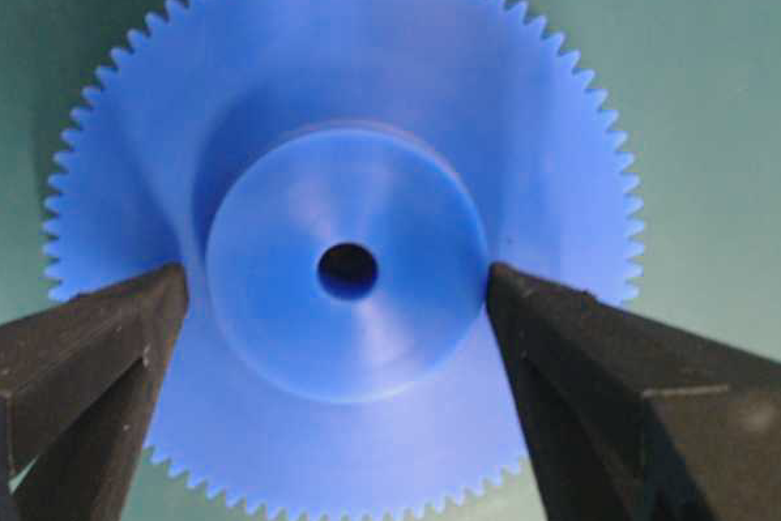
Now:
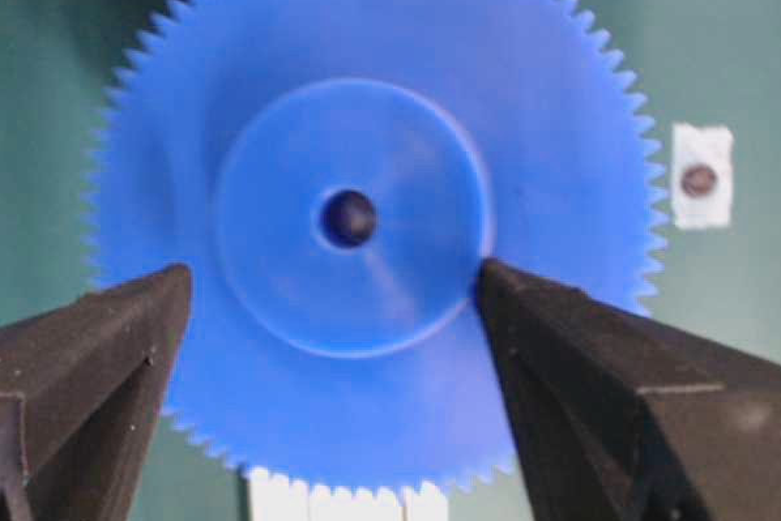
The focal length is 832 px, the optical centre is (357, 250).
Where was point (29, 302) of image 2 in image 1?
out of view
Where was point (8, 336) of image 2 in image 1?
on the gripper
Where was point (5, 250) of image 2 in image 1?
out of view
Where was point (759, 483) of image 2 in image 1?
on the gripper
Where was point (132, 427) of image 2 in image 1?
on the gripper
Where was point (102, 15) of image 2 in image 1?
out of view
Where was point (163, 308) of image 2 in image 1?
on the gripper
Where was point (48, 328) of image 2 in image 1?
on the gripper
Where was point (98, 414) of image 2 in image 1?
on the gripper
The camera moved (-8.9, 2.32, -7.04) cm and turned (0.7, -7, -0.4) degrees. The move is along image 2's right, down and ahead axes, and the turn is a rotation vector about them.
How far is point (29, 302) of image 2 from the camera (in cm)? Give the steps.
Same point in image 1: out of view, so can't triangulate
Depth by eye ≈ 27.1 cm
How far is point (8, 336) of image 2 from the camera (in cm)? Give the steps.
Same point in image 1: it moves with the camera, so can't triangulate
Depth by eye ≈ 11.7 cm
